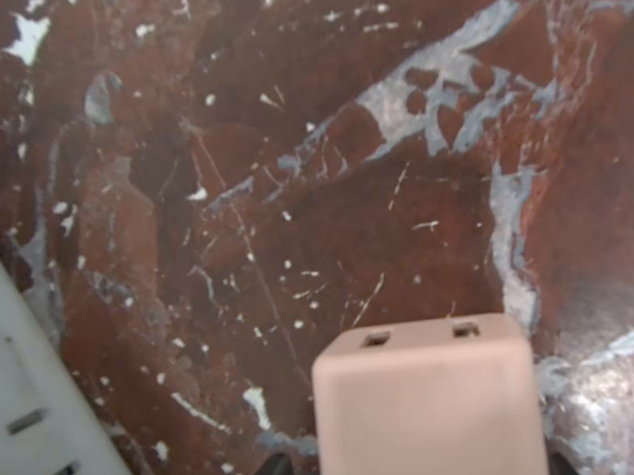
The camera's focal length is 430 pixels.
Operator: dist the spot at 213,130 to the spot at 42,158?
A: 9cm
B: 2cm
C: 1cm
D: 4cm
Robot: D
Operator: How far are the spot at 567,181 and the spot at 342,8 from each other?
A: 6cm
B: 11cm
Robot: A
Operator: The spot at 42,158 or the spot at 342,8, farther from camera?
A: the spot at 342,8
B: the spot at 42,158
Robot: B
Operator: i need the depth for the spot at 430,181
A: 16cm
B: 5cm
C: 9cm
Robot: C
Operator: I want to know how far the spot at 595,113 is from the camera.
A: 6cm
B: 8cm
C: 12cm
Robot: B
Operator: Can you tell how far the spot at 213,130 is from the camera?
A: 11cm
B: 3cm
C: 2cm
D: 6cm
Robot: A
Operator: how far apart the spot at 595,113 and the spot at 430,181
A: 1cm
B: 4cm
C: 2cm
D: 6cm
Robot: B
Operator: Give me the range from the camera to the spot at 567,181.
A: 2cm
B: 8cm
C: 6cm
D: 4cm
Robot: B
